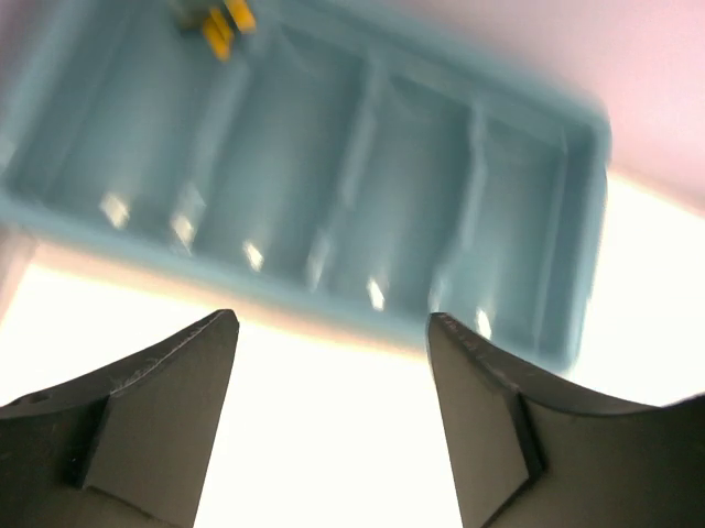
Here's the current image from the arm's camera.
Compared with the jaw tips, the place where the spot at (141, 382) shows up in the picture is lower.
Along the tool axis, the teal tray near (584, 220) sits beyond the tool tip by 22.7cm.
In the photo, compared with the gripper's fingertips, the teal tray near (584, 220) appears higher.
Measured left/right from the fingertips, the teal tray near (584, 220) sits 23.8cm right.
